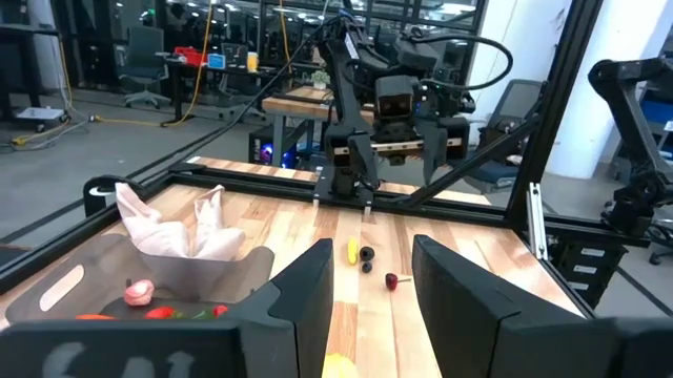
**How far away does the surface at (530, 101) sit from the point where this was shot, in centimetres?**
About 244.4 cm.

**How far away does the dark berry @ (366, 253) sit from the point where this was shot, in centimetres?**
About 53.5 cm.

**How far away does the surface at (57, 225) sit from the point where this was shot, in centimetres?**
About 195.2 cm.

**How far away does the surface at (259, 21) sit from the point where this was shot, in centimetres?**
About 412.2 cm.

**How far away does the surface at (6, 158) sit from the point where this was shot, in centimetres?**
About 272.3 cm.

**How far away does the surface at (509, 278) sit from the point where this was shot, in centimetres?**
About 54.0 cm.

